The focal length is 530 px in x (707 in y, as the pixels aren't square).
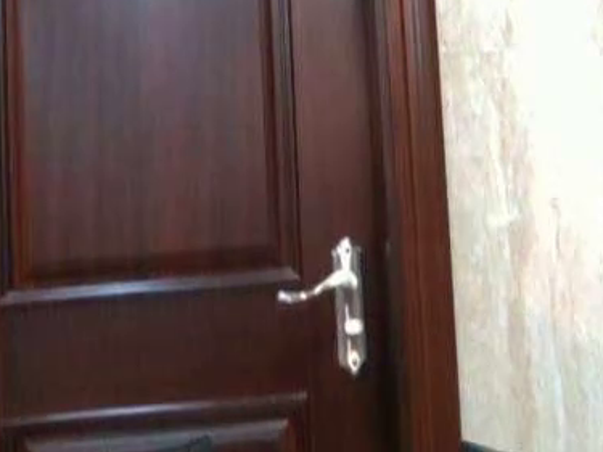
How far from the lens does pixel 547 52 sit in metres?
0.714

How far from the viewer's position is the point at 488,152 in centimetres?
69.8

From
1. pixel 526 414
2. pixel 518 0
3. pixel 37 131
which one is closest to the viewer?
pixel 526 414

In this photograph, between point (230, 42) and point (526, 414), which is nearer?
point (526, 414)

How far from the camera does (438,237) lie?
0.668m

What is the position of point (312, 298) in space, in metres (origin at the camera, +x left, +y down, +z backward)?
(-0.017, 0.080, -0.772)

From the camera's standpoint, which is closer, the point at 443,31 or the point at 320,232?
the point at 443,31

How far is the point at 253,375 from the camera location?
761 mm

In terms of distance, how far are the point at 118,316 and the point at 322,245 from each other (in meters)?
0.310

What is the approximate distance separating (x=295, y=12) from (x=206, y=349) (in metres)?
0.404

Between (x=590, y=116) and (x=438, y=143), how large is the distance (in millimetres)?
215

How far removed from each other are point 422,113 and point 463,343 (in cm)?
23.0

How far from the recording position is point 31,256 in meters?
0.776

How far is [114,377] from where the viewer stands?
75.9 centimetres

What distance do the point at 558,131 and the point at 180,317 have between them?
56.1 cm

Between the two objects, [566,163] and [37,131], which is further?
[37,131]

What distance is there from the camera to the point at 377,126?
2.487 feet

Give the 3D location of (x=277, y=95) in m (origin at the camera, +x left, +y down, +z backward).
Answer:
(0.036, -0.146, -0.806)

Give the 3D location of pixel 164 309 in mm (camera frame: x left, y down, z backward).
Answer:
(200, 92, -770)

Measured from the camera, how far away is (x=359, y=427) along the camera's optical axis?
0.752m

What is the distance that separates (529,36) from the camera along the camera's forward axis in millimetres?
716

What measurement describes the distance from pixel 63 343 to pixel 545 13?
2.500ft

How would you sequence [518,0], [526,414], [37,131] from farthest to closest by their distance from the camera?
[37,131], [518,0], [526,414]
